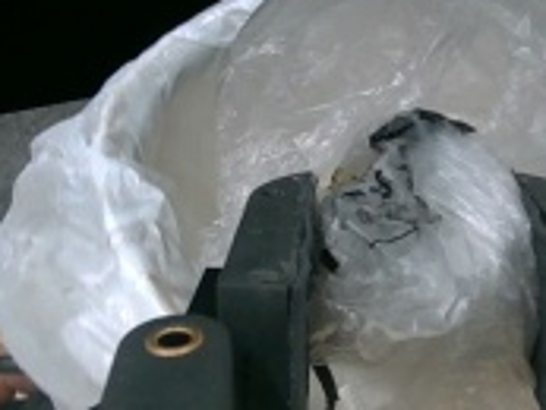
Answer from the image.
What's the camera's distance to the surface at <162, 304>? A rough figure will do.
Roughly 0.15 m from the viewpoint.

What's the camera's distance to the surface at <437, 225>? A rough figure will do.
Roughly 0.09 m from the viewpoint.

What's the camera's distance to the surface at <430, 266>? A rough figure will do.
Roughly 0.09 m from the viewpoint.

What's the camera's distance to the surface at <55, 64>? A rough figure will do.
Roughly 1.12 m from the viewpoint.

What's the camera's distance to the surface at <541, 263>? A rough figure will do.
Roughly 0.09 m from the viewpoint.

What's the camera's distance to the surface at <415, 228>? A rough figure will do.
Roughly 0.09 m from the viewpoint.

